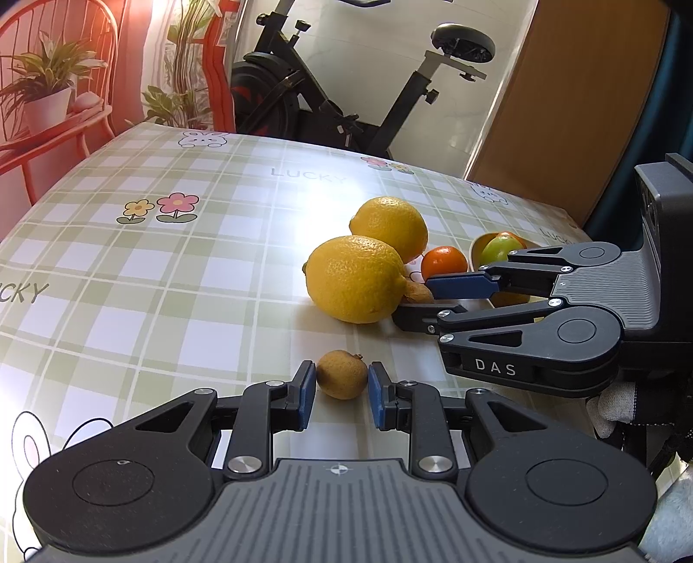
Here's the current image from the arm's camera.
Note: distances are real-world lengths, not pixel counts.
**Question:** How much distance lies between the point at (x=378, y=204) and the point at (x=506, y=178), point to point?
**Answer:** roughly 57.5 cm

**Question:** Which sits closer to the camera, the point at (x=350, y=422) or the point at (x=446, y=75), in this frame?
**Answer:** the point at (x=350, y=422)

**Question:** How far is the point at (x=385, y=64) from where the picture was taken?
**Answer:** roughly 107.9 cm

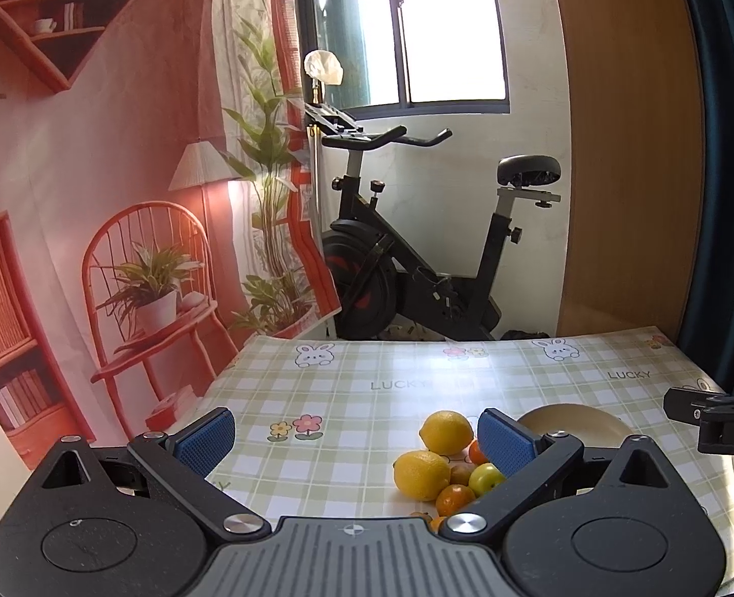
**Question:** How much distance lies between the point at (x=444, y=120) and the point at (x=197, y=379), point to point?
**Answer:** roughly 129.3 cm

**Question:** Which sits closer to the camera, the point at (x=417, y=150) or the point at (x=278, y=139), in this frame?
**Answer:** the point at (x=278, y=139)

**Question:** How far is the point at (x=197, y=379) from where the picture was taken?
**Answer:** roughly 102.7 cm

